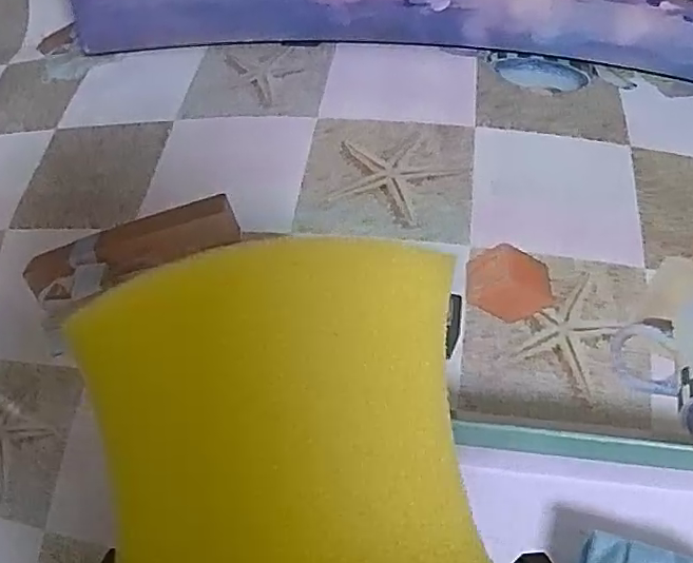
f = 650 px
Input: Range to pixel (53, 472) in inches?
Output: Approximately 8.1 inches
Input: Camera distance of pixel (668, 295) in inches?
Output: Approximately 8.6 inches
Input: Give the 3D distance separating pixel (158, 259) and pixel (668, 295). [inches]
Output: Approximately 7.6 inches
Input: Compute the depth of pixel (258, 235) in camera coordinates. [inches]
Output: Approximately 9.8 inches
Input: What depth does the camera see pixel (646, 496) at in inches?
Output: Approximately 7.0 inches
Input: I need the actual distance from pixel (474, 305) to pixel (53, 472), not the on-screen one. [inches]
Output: Approximately 6.3 inches
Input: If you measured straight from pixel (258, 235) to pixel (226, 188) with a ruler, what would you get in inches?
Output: Approximately 1.2 inches
